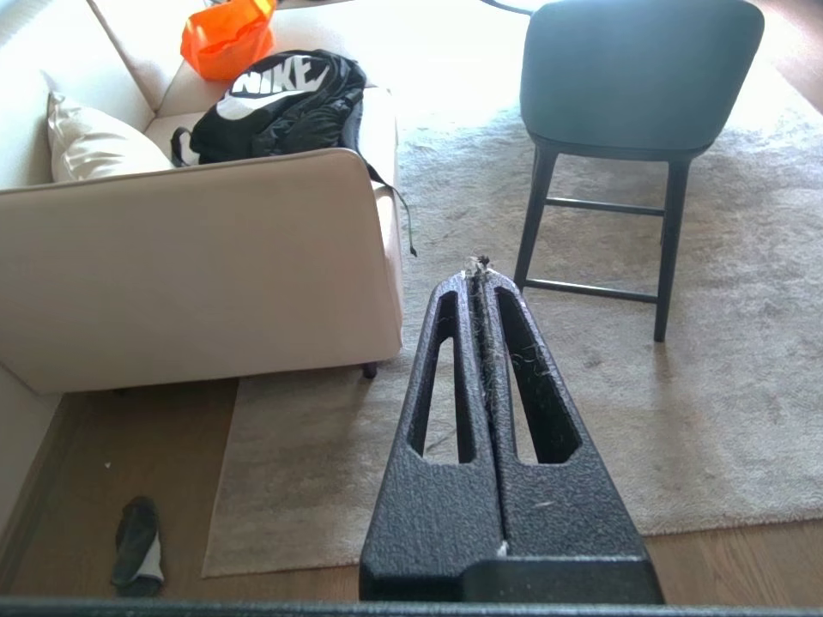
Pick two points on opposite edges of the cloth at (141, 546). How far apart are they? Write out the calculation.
Real size ≈ 8.5 cm
Edges: (116, 546), (160, 546)
Size in the image = 160 − 116 = 44 px
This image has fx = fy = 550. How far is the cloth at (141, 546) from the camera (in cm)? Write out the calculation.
Depth = focal length × real size ÷ size in the image = 550 × 8.5 ÷ 44 = 106.2 cm
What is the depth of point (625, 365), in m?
1.332
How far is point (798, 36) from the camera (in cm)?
236.6
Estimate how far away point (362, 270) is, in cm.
102.8
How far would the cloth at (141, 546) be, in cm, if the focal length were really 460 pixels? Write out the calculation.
Depth = focal length × real size ÷ size in the image = 460 × 8.5 ÷ 44 = 88.9 cm
